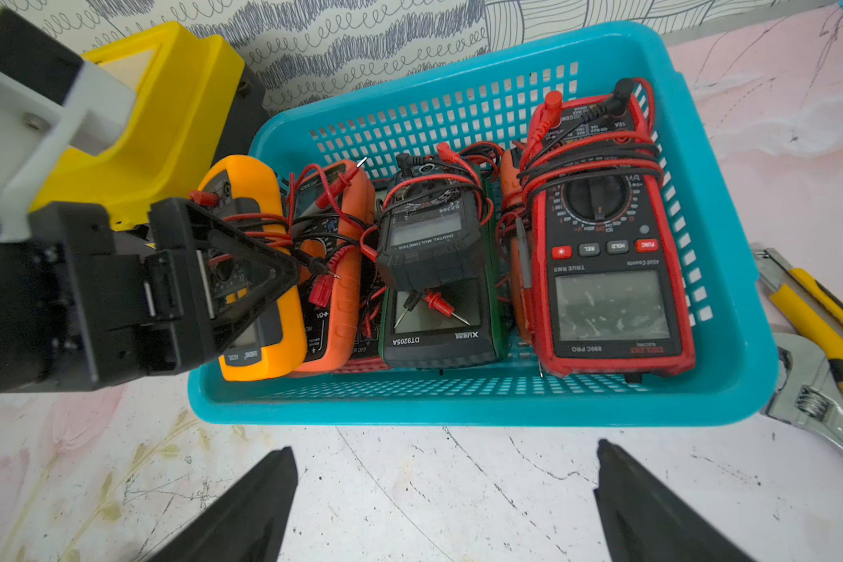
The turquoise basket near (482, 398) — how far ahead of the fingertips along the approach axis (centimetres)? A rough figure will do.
7 centimetres
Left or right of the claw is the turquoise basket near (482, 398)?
right
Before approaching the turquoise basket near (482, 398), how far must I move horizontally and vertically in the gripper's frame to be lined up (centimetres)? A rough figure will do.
right 2 centimetres and down 4 centimetres
